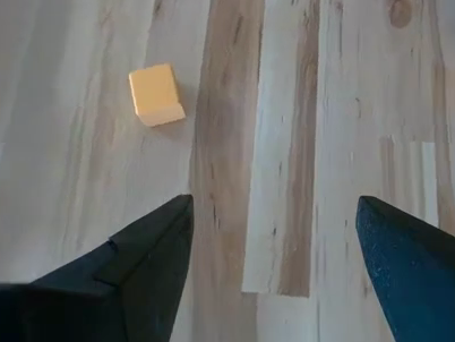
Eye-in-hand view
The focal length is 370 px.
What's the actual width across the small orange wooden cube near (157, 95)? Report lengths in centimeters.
about 3.0 cm

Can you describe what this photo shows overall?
The camera looks down at a pale surface with streaky wood grain and a small orange block resting on it. Two dark gripper fingers reach in from the lower left and lower right, with open space between them.

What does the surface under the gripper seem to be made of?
It seems to be made of wood, or something with a wood-grain finish.

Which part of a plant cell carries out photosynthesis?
The chloroplast

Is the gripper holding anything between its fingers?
No, there is nothing held between the fingers.

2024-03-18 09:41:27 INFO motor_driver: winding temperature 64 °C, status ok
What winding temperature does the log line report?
The log line reports a winding temperature of 64 °C.

